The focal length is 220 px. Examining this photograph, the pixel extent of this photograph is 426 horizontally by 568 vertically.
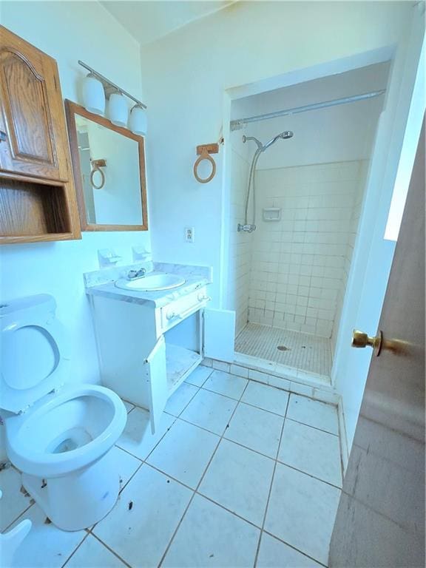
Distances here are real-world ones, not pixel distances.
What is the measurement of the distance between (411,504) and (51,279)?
1538 millimetres

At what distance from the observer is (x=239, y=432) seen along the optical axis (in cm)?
134

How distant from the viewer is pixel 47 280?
1206 millimetres

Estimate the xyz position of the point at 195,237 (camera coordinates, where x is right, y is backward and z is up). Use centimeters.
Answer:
(-14, -171, 37)

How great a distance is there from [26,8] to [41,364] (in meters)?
1.65

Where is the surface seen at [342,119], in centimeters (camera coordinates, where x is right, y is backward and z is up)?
(113, -192, 144)

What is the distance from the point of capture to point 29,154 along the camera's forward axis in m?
0.92

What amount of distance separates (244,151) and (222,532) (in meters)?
2.53

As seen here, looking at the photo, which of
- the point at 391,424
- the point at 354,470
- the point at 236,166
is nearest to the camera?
the point at 391,424

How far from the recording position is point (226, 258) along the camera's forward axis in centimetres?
178

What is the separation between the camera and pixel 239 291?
2359 millimetres

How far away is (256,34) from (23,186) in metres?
1.54

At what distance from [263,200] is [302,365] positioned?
1695 millimetres

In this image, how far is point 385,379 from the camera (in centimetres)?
51

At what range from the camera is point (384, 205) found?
114 centimetres

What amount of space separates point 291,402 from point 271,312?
120cm

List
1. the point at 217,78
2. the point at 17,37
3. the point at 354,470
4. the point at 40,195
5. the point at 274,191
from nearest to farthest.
the point at 354,470 < the point at 17,37 < the point at 40,195 < the point at 217,78 < the point at 274,191

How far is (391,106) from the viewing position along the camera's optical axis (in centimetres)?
112

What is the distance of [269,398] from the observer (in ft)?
5.25

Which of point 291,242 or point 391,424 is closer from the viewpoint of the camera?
point 391,424

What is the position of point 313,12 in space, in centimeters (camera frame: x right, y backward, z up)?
(53, -115, 143)

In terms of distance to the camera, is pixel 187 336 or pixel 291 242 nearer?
pixel 187 336
